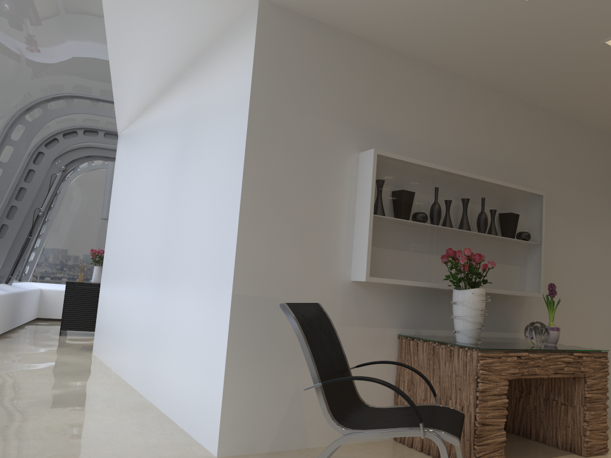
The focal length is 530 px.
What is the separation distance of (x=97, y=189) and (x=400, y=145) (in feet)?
28.0

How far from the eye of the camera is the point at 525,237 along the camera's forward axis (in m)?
4.47

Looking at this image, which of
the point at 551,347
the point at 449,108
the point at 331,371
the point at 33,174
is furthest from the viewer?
the point at 33,174

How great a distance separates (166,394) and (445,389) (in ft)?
6.88

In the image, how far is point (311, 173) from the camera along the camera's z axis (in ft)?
11.8

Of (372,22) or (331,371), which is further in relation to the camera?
(372,22)

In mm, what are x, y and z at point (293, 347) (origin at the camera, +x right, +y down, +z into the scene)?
(-76, 773, 3453)

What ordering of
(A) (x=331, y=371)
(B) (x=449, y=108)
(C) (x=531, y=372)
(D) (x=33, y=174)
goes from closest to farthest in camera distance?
(A) (x=331, y=371) → (C) (x=531, y=372) → (B) (x=449, y=108) → (D) (x=33, y=174)

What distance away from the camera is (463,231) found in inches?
161

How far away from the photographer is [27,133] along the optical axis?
21.3 ft

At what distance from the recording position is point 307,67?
3631 mm

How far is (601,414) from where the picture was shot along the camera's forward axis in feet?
12.7

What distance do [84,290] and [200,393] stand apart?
5.73 meters

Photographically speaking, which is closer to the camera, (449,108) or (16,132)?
(449,108)

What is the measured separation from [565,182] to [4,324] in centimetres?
761

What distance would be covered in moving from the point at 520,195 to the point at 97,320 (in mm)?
5236

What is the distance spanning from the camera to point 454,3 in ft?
11.0

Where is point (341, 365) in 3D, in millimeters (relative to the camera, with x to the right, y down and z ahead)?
(206, 780, 3025)

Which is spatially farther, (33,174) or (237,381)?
(33,174)

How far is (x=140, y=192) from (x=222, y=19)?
244cm

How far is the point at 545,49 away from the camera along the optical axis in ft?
12.7

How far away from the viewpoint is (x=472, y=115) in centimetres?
446

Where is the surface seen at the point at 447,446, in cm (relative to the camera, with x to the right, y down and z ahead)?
(90, 139, 337)
